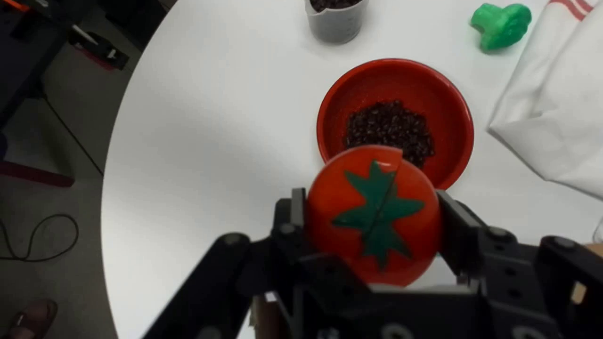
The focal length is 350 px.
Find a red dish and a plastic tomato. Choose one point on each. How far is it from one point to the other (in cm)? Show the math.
Red dish: at (386, 79), depth ≈ 40.1 cm
Plastic tomato: at (373, 224), depth ≈ 14.2 cm
Offset in the image plane ≈ 14.5 cm
Depth offset = 40.1 - 14.2 = 25.9 cm
Total distance = √(offset in the image plane² + depth offset²) = √(14.5² + 25.9²) = 29.7 cm
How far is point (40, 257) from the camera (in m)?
1.193
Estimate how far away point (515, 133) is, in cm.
39.1
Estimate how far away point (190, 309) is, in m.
0.086
